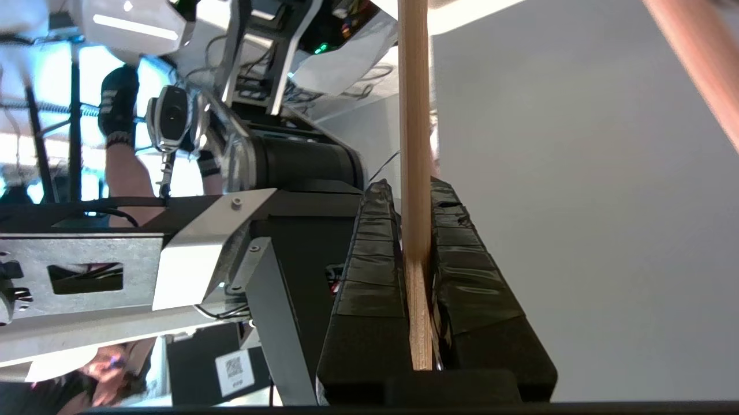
The depth of the surface at [183, 257] is 0.349 m.
The camera is separated from the surface at [208, 208] by 0.361 m.
Measured point to point, the surface at [147, 209] and the surface at [183, 257] are 0.053 m apart.
Along the camera's viewing axis, the surface at [147, 209] is 0.336 m out.
The surface at [196, 336] has a depth from the camera of 0.985 m.
The camera sees the surface at [330, 21] at a depth of 0.700 m.
